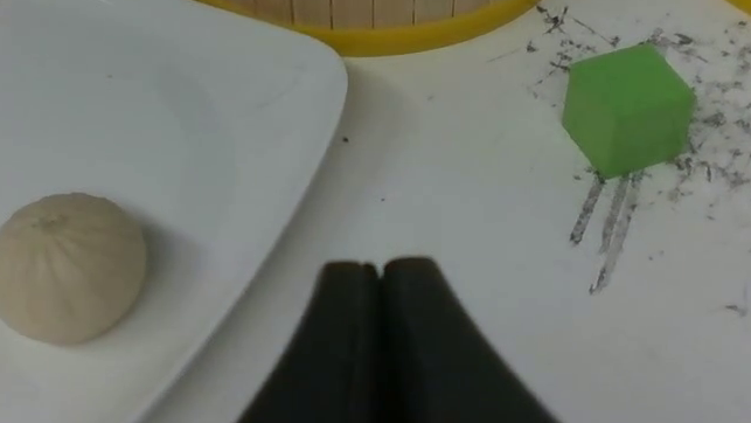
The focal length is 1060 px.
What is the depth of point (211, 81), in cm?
45.9
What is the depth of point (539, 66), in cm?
46.8
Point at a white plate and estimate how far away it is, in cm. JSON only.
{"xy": [16, 78], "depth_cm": 46.9}
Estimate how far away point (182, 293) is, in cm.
38.1
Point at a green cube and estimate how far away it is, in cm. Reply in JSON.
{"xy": [630, 99], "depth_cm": 40.1}
